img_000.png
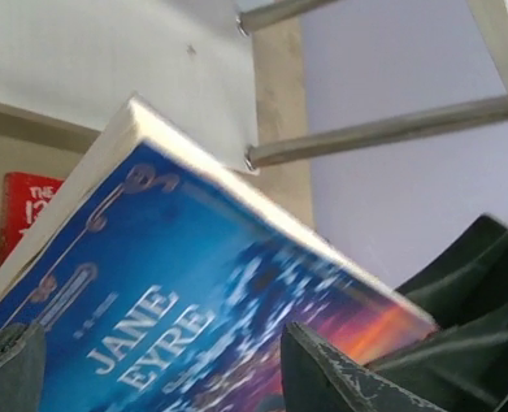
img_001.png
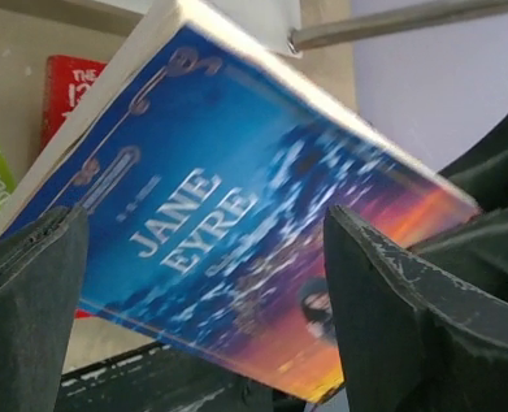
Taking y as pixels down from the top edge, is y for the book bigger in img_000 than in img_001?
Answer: yes
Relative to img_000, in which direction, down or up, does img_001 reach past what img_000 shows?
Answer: down
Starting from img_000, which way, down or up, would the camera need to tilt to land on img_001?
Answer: down
